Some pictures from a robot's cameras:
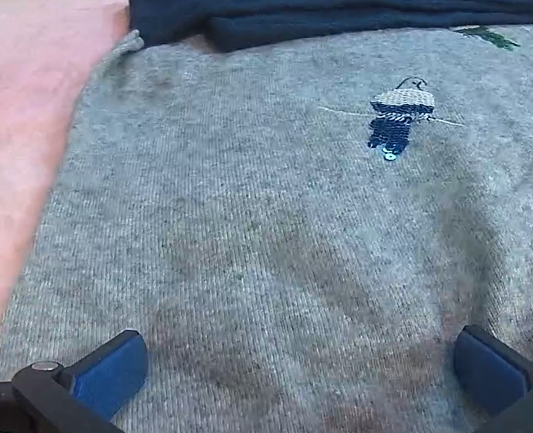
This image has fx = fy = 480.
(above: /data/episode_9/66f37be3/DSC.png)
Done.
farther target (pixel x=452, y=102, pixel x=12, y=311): pixel x=452, y=102
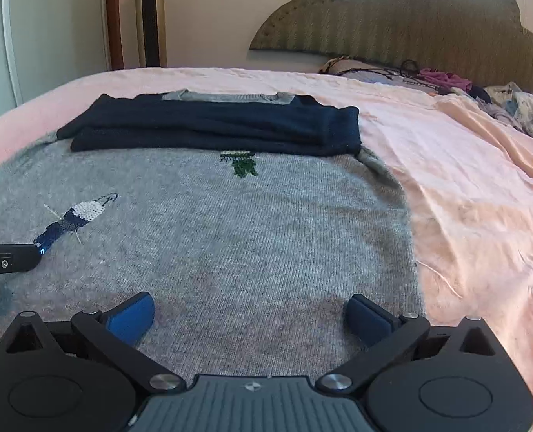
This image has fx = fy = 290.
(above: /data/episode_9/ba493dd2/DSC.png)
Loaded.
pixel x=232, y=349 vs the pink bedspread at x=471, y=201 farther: pink bedspread at x=471, y=201
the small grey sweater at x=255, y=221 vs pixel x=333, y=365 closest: pixel x=333, y=365
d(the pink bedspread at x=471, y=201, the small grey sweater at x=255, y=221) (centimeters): 20.1
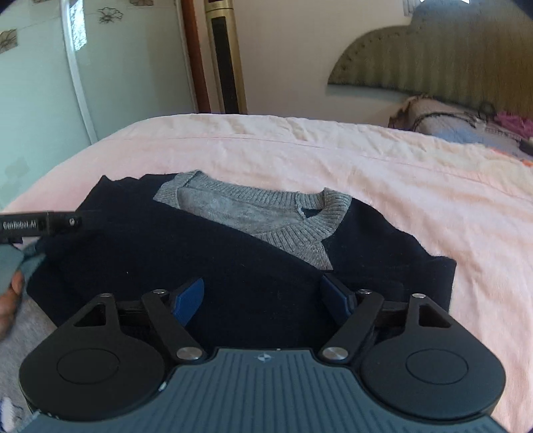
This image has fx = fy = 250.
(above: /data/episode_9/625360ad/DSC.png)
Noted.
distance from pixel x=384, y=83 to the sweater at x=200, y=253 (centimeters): 113.2
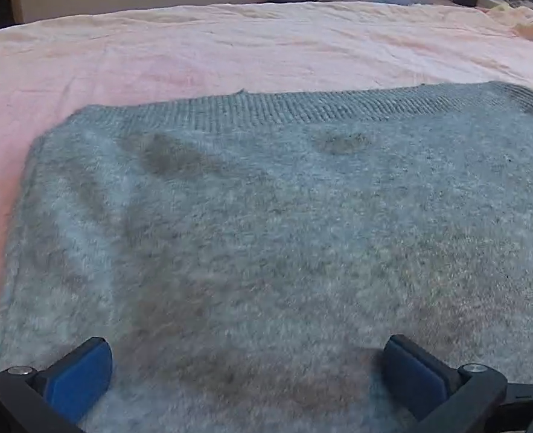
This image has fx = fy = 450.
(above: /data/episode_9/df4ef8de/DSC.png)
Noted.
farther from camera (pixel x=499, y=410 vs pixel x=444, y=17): pixel x=444, y=17
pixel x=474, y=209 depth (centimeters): 20.1
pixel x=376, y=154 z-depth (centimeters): 24.3
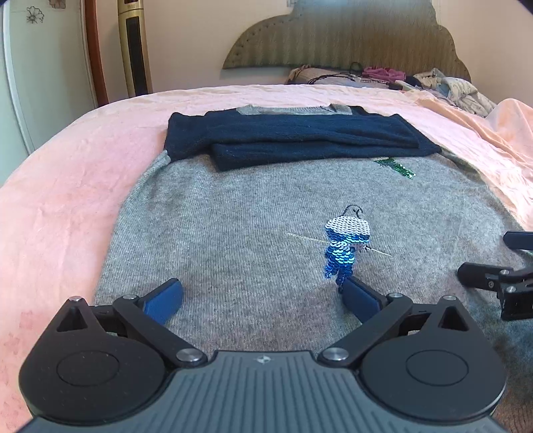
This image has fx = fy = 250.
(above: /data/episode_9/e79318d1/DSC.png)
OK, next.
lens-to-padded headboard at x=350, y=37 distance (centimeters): 112.8
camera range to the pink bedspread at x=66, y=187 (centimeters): 23.6
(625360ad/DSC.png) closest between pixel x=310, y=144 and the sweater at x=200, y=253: sweater at x=200, y=253
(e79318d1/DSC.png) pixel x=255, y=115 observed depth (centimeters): 36.1
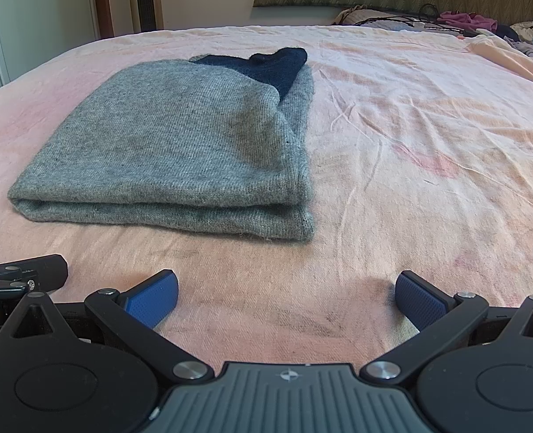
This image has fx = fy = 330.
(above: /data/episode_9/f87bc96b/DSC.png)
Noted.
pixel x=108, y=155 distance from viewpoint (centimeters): 20.0
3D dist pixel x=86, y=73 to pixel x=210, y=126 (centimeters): 39.7
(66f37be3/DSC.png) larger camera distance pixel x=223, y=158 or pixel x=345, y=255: pixel x=223, y=158
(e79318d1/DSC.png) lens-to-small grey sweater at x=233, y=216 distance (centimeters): 18.8
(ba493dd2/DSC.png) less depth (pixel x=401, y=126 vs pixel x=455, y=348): pixel x=455, y=348
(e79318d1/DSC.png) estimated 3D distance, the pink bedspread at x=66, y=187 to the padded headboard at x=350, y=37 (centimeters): 159.3
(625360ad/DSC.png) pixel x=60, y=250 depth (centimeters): 17.7
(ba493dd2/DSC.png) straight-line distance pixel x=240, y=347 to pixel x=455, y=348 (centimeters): 8.8
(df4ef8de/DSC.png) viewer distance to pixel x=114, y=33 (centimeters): 49.8
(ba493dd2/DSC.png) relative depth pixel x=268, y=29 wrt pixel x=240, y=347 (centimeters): 107.1
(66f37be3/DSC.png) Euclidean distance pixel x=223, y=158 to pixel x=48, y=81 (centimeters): 18.2
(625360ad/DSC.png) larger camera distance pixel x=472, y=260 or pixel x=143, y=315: pixel x=472, y=260
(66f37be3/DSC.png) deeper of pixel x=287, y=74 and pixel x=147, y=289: pixel x=287, y=74
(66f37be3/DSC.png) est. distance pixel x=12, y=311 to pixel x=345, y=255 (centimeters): 12.2
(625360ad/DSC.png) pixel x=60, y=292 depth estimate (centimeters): 14.0
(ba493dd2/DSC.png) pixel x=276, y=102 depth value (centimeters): 40.1
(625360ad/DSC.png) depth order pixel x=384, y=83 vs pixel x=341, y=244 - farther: pixel x=384, y=83
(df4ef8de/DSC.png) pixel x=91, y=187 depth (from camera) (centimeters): 21.1
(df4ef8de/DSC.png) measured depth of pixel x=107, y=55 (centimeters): 42.6
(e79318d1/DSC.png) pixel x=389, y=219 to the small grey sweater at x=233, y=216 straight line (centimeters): 12.5
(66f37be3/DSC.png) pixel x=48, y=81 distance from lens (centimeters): 31.0
